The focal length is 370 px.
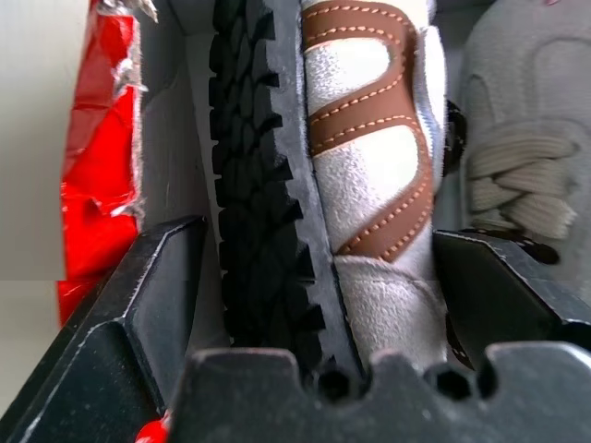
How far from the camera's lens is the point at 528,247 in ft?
0.33

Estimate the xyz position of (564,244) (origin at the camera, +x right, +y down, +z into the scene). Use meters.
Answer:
(0.073, 0.006, 0.096)

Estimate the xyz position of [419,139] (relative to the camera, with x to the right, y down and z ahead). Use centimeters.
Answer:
(3.1, -2.0, 8.8)

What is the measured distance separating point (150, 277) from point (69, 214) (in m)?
0.02

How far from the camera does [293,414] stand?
0.150 feet

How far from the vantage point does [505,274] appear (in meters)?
0.07

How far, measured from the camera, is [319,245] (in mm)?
78

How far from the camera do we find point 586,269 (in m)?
0.09

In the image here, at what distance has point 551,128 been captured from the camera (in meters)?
0.10

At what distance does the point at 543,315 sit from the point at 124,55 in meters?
0.09

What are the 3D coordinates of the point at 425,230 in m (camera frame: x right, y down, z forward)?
(0.032, 0.002, 0.086)

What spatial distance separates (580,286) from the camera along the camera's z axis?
0.303 feet

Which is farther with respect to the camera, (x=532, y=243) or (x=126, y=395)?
(x=532, y=243)

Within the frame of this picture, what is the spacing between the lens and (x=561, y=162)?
0.10m

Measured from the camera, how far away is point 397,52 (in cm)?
8.8

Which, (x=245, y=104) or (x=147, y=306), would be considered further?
(x=245, y=104)

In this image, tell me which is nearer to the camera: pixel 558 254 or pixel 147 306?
pixel 147 306

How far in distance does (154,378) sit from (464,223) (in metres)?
0.10

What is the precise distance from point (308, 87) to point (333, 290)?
1.83 inches

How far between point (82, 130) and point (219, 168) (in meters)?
0.04

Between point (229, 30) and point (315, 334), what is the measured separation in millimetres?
80
